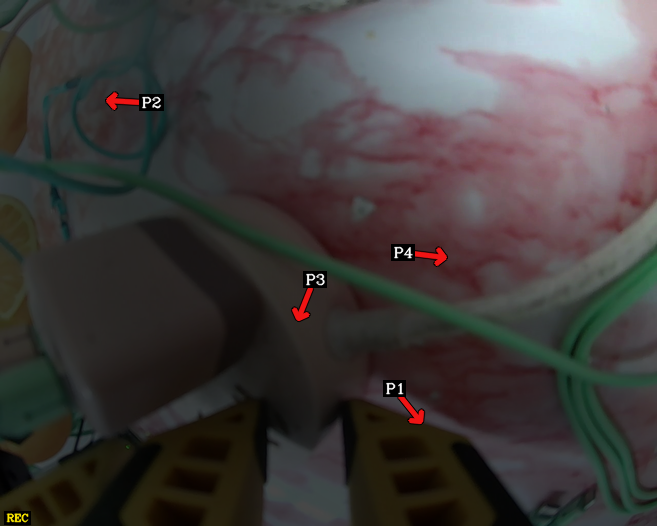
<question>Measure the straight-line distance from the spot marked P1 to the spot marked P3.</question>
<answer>3.9 centimetres</answer>
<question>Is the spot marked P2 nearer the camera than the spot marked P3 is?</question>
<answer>no</answer>
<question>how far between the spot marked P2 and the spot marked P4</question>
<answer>19.4 centimetres</answer>
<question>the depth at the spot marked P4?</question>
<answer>8.0 centimetres</answer>
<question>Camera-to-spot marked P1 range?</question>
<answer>7.1 centimetres</answer>
